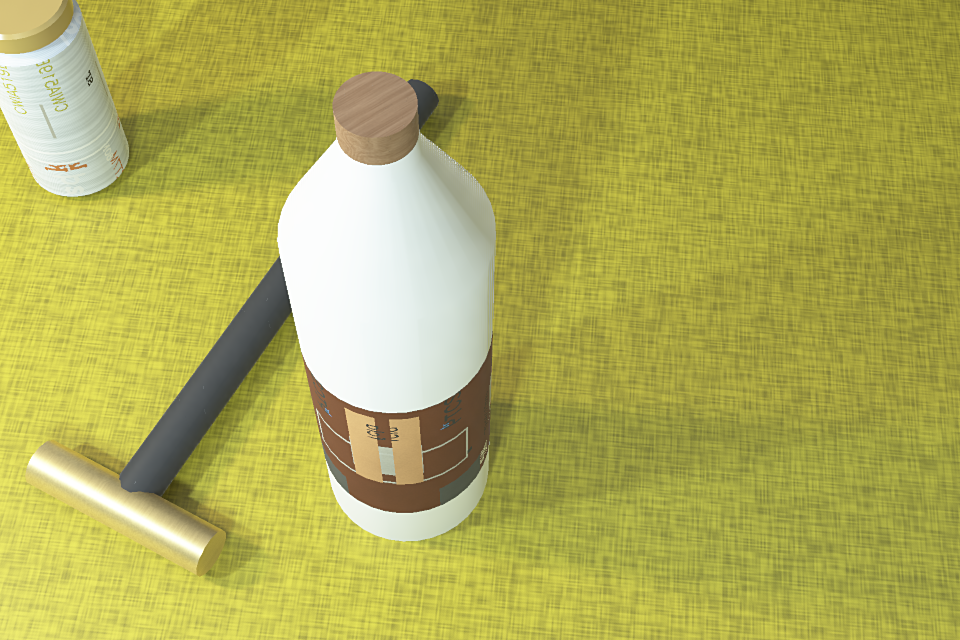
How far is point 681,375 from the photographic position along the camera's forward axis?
0.767m

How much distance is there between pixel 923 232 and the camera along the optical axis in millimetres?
819

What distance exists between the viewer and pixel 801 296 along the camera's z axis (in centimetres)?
79.5

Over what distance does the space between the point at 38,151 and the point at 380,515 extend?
30.5cm

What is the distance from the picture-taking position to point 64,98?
748 mm

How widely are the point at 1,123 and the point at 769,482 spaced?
1.738 ft

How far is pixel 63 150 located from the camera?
0.781 m

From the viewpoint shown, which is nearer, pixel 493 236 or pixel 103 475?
pixel 493 236

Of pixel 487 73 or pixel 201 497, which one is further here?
pixel 487 73

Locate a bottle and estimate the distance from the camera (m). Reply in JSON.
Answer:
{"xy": [394, 314], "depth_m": 0.512}

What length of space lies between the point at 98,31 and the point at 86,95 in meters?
0.155

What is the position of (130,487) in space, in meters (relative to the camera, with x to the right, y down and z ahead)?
(-0.185, 0.088, 0.702)

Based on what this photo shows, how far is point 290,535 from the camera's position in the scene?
716mm

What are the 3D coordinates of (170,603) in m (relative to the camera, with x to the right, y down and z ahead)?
(-0.162, 0.149, 0.696)

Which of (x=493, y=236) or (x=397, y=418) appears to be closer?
(x=493, y=236)

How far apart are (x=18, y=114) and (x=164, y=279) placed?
0.125 meters

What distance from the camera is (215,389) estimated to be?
73.4cm

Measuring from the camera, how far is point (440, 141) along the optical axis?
851 millimetres
